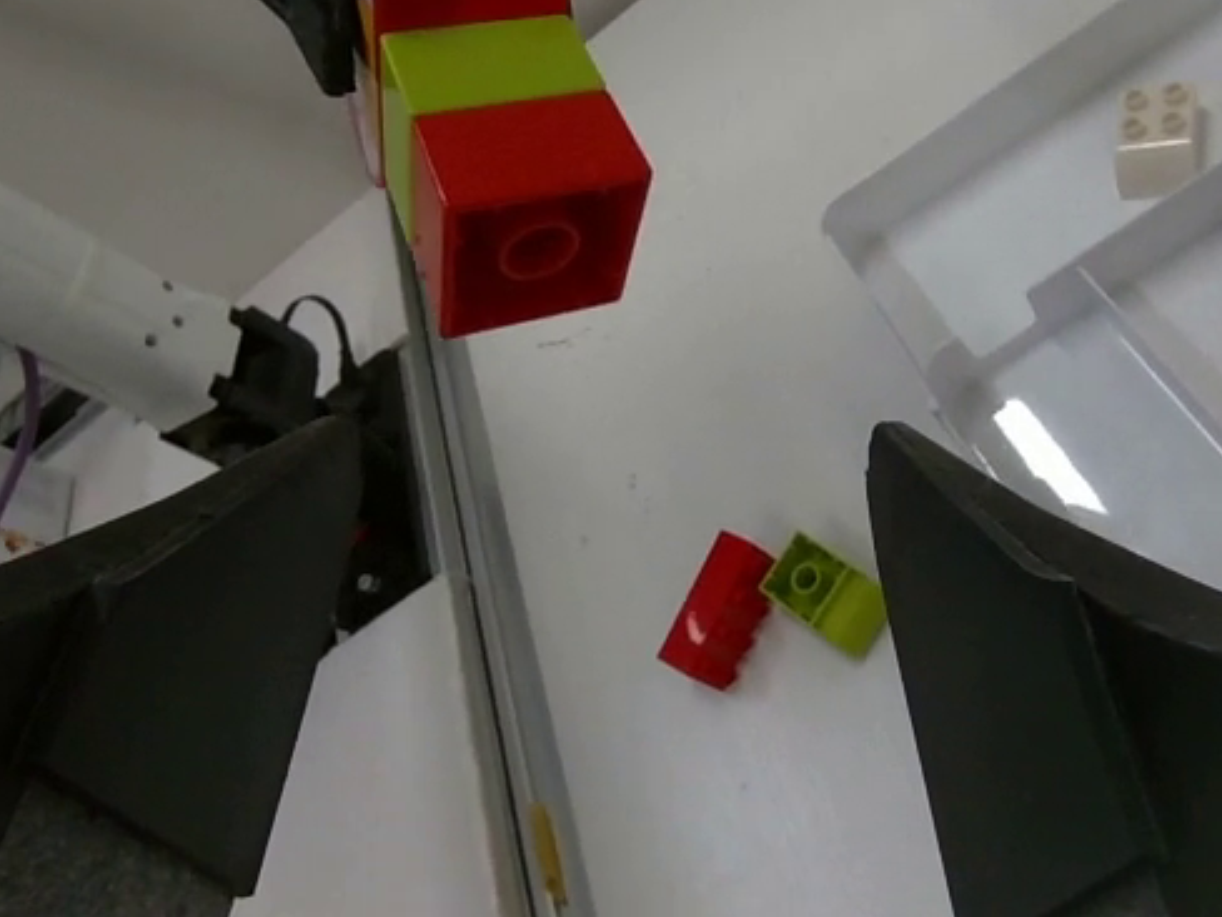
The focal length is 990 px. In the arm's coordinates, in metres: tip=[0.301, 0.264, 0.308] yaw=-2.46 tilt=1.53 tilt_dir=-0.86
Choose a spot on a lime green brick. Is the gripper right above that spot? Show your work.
Lime green brick: pixel (812, 585)
Going straight down, the gripper lands at: (1069, 794)
Error right in the picture ≈ -0.087 m
Error up in the picture ≈ 0.093 m
Picture right, in the arm's axes = (cos(yaw), sin(yaw)) = (cos(-2.46), sin(-2.46)) = (-0.777, -0.630)
Picture up, in the arm's axes = (-sin(yaw), cos(yaw)) = (0.630, -0.777)
Move = error right × picture right + error up × picture up = -0.087 × (-0.777, -0.630) + 0.093 × (0.630, -0.777) = (0.126, -0.017) m
New position = tip + move = (0.301, 0.264) + (0.126, -0.017) = (0.427, 0.247) m
Length of the move = √(0.126² + (-0.017)²) = 0.127 m
Lined up (within 0.02 m)? 0.127 ≥ 0.02, so no
